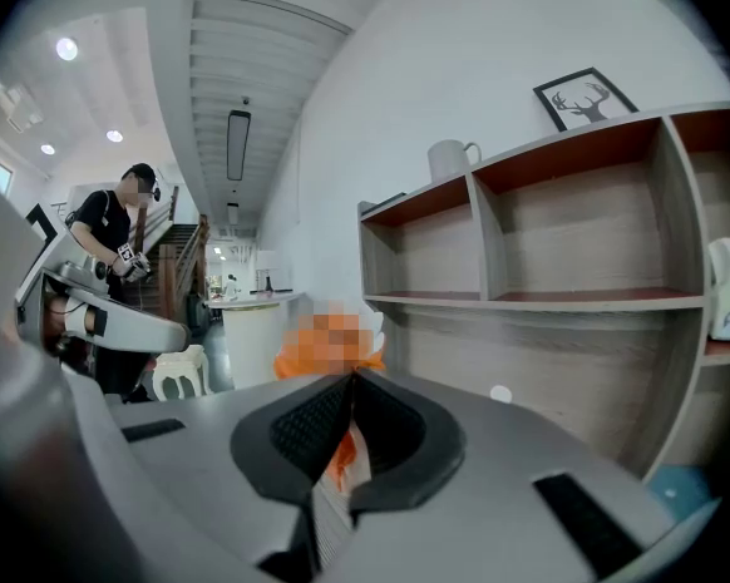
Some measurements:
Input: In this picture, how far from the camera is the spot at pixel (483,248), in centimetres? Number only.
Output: 25.0
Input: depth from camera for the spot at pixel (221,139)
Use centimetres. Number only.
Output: 160.0
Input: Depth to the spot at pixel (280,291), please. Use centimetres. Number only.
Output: 146.8
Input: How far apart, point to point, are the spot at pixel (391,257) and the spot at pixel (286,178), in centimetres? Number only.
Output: 192.5
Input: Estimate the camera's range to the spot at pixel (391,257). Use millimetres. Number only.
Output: 560
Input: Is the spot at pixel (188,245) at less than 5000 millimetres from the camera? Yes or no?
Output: yes
